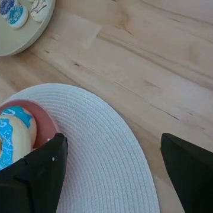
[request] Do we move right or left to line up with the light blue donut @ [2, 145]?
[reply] It's left for the light blue donut @ [2, 145].
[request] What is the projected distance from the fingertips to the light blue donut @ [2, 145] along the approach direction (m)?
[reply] Around 0.111 m forward.
